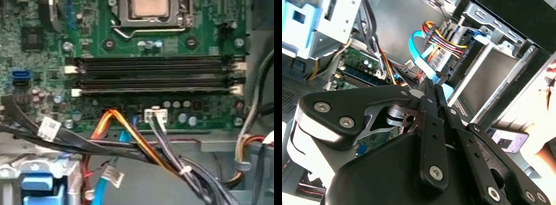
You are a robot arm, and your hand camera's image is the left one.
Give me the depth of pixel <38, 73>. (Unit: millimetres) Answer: About 351 millimetres.
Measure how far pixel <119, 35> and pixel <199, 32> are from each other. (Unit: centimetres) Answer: Best guess: 7.3 centimetres.
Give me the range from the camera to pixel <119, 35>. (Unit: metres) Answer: Roughly 0.360 metres from the viewpoint.
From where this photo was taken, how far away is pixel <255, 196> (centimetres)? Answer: Close to 29.6 centimetres.
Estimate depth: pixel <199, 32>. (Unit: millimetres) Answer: I'd say 365 millimetres.
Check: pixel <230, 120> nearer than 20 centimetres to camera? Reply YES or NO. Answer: NO
